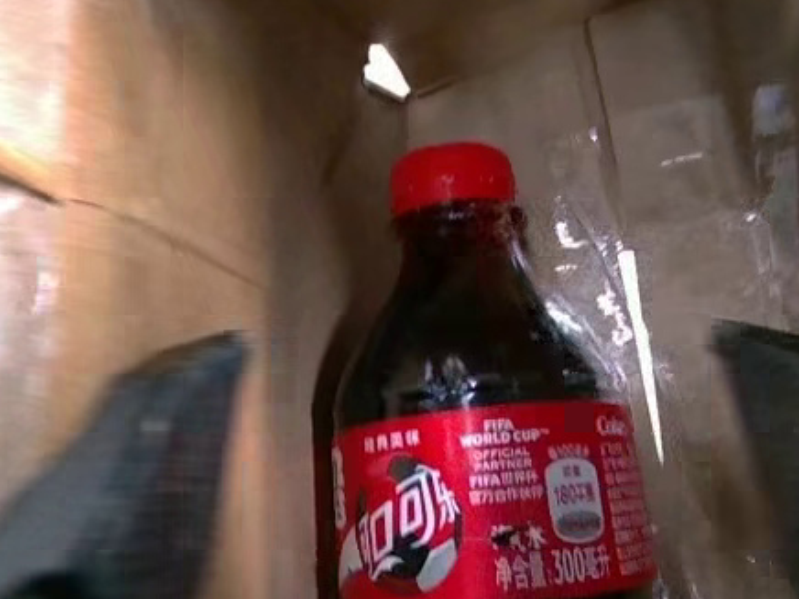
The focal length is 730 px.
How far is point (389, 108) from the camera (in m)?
0.202
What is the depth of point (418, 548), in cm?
11.4
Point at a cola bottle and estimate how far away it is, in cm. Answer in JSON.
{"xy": [493, 552], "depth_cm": 11.0}
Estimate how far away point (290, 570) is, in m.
0.130
